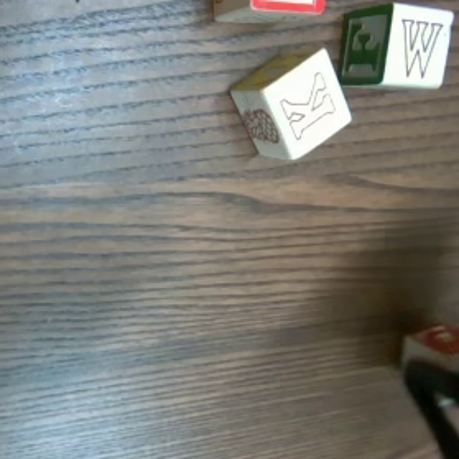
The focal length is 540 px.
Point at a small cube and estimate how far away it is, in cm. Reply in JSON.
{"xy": [290, 99], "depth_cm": 19.5}
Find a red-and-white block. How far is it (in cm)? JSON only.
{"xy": [443, 344], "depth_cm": 27.8}
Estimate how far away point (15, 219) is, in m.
0.202
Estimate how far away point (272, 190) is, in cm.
23.7
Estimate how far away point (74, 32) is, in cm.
19.0
